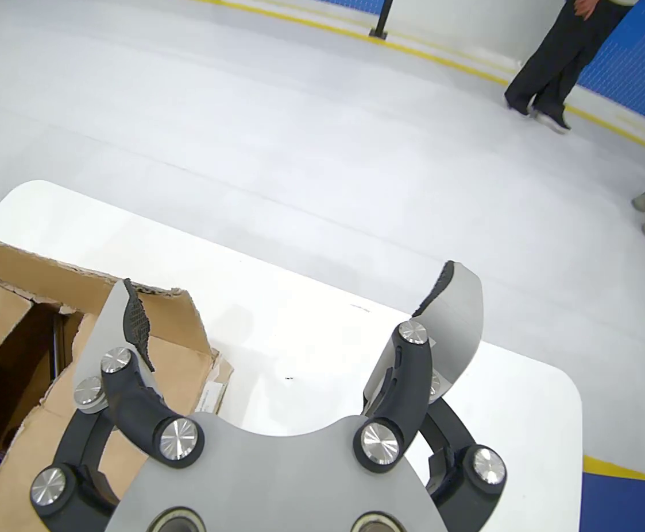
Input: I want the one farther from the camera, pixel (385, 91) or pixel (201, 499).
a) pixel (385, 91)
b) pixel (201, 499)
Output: a
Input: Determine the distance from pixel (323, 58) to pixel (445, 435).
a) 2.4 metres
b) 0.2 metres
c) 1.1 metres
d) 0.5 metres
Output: a
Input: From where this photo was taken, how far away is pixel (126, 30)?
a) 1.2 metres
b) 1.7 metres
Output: b
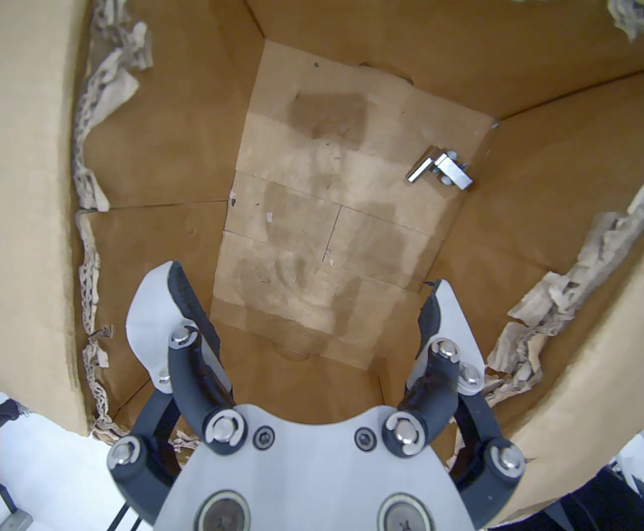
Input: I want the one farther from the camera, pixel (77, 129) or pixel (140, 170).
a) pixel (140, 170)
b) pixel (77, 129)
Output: a
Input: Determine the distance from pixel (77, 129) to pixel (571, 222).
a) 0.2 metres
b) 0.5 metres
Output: a
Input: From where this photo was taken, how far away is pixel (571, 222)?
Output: 0.1 metres.
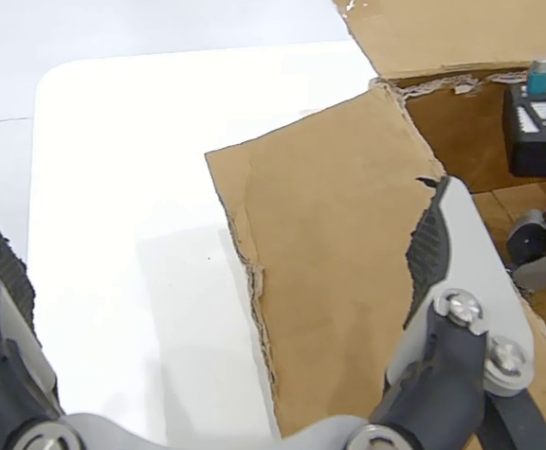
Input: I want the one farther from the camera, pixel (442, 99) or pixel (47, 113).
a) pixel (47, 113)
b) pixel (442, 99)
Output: a
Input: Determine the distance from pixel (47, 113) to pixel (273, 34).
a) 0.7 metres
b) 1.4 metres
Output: b
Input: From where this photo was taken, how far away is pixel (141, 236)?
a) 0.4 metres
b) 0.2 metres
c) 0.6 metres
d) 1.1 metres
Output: a
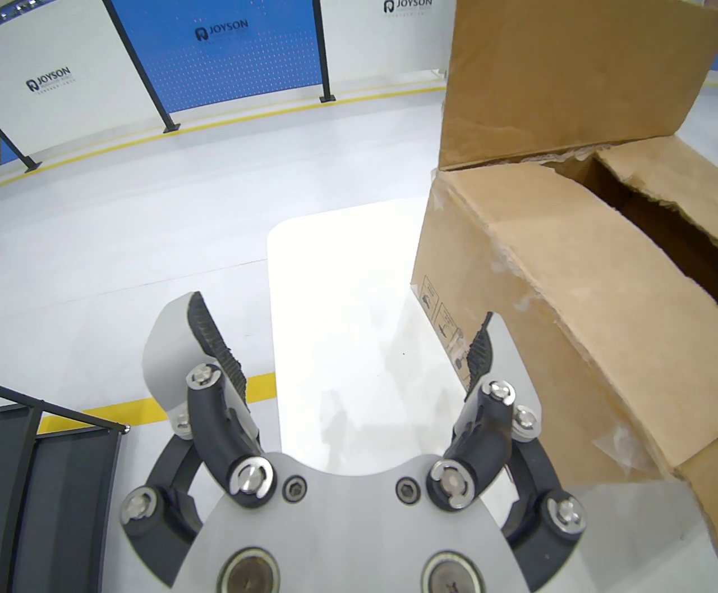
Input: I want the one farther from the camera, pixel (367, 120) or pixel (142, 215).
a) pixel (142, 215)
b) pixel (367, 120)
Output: b
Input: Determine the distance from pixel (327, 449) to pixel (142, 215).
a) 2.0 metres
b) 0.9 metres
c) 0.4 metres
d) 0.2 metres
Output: a
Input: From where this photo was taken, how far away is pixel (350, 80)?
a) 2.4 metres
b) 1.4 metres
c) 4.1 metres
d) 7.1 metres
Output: a
